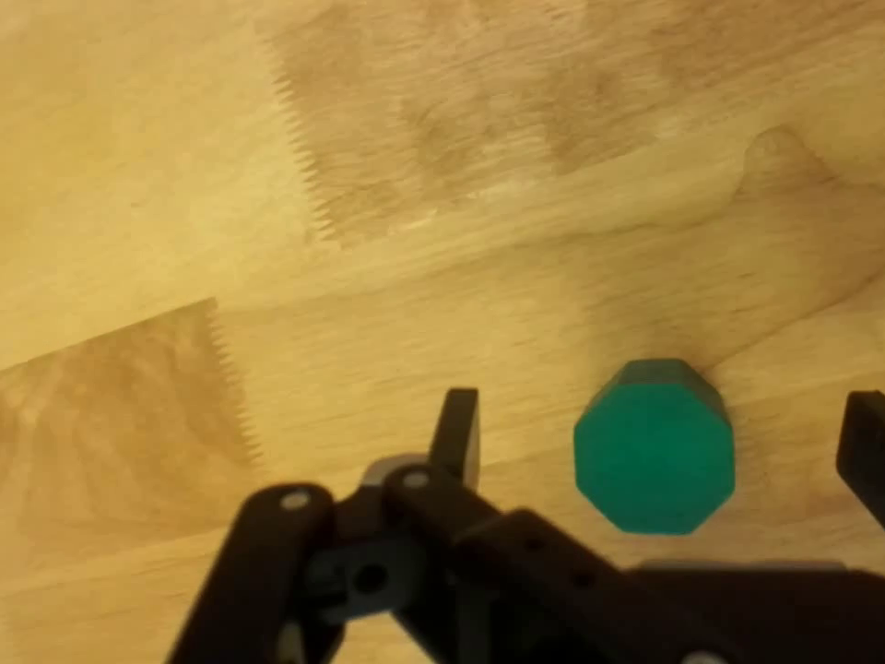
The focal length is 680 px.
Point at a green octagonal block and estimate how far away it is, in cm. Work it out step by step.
Location: (654, 434)
Edge pixels: (600, 392), (716, 508)
Size in the image = √((716 - 600)² + (508 - 392)²) = 164 px
Physical size ≈ 3.8 cm
Depth = focal length × physical size / size in the image = 680 × 3.8 / 164 = 15.8 cm
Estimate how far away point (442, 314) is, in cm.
20.8
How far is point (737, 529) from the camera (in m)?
0.19
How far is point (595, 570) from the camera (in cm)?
8.6
